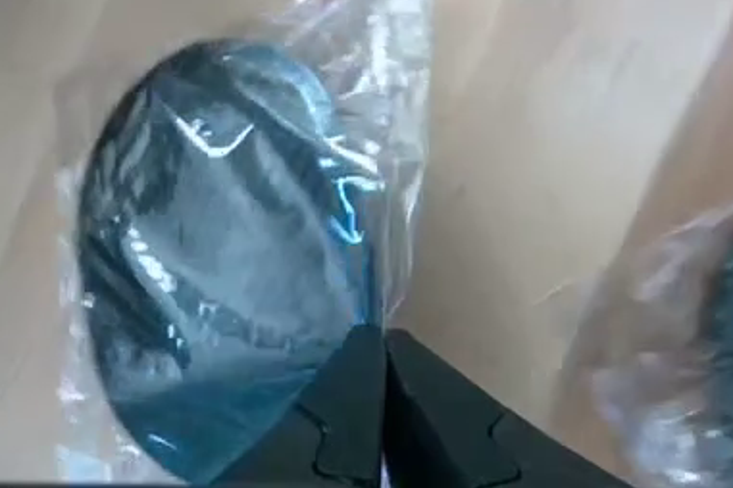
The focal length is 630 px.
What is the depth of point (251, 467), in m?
0.06
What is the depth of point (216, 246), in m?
0.14
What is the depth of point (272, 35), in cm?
14.4
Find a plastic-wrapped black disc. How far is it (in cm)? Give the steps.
Position in the image: (227, 196)
Endpoints: (96, 363), (337, 123)
Apparent size = √((337 - 96)² + (363 - 123)²) = 340 px
Actual size ≈ 7.9 cm
Depth = focal length · actual size / apparent size = 630 · 7.9 / 340 = 14.6 cm
